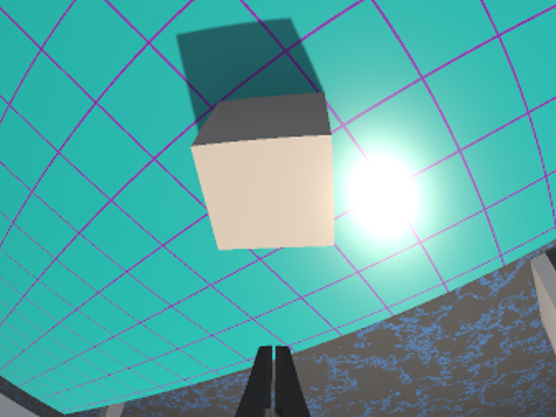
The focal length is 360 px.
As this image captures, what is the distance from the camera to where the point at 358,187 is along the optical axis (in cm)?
22.0

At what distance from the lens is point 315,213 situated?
16.2 centimetres

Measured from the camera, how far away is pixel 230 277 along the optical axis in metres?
0.28

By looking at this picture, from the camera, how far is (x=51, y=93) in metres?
0.19

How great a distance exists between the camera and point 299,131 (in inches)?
5.75

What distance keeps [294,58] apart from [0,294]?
40.4cm

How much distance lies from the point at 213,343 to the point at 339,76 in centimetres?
27.1

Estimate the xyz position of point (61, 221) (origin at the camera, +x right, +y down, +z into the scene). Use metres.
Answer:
(-0.173, 0.007, 0.253)

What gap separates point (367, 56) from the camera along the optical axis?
0.17 meters

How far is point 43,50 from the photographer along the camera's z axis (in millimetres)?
173

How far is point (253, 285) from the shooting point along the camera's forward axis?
27.9 cm

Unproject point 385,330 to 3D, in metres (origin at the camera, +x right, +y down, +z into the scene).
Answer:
(0.476, 0.527, 1.471)

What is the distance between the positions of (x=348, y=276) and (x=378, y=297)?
1.44 inches
